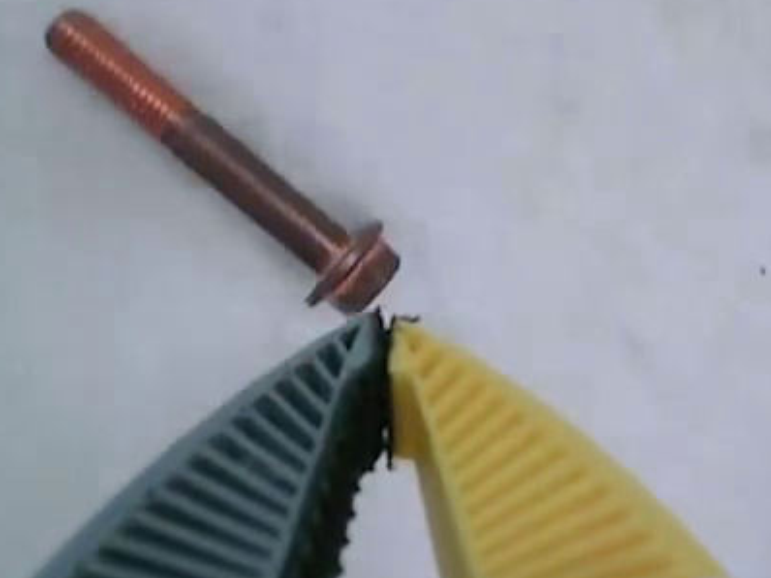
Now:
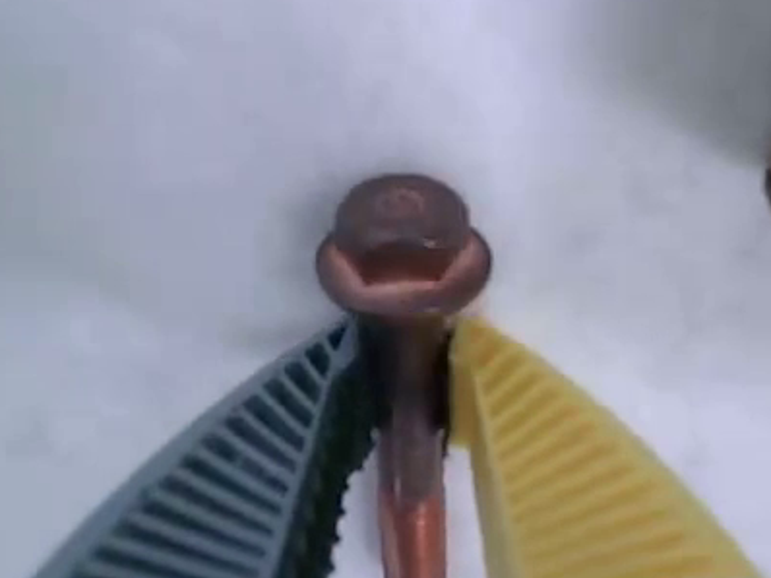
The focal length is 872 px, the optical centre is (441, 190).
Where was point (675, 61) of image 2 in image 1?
out of view
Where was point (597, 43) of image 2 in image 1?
out of view
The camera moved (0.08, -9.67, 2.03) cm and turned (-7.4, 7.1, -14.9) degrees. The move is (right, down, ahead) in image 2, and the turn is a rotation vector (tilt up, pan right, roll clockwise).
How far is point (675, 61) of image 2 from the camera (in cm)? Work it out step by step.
Same point in image 1: out of view, so can't triangulate
Depth by eye ~ 10.4 cm
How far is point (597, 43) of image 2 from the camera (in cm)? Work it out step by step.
Same point in image 1: out of view, so can't triangulate
Depth by eye ~ 10.3 cm
